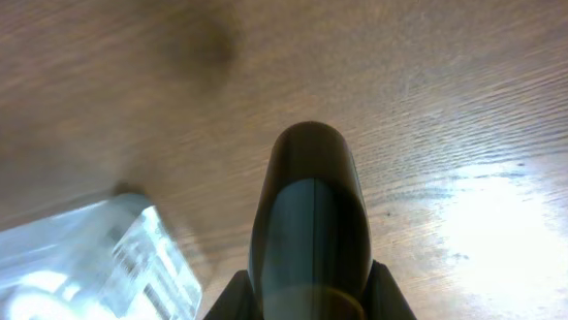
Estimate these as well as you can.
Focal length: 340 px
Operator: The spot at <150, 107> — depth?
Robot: 22.4 cm
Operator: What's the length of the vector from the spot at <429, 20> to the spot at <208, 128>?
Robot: 15.3 cm
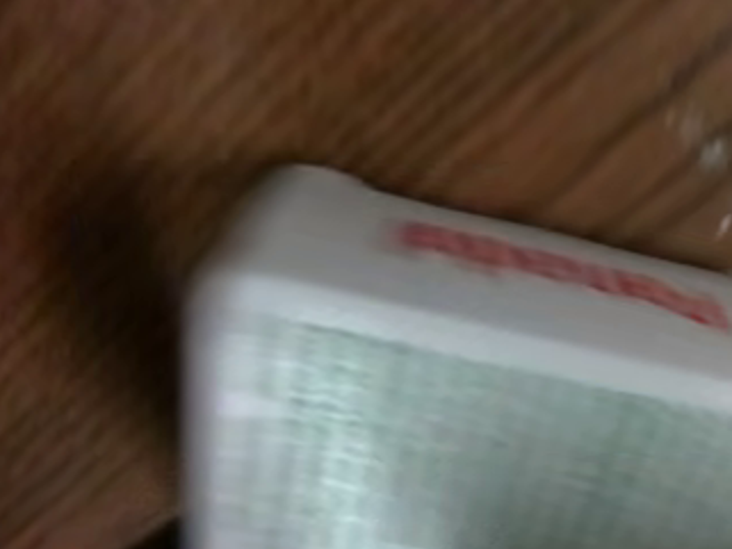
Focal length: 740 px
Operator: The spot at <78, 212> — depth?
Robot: 8.5 cm
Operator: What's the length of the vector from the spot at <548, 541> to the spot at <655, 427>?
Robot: 1.6 cm
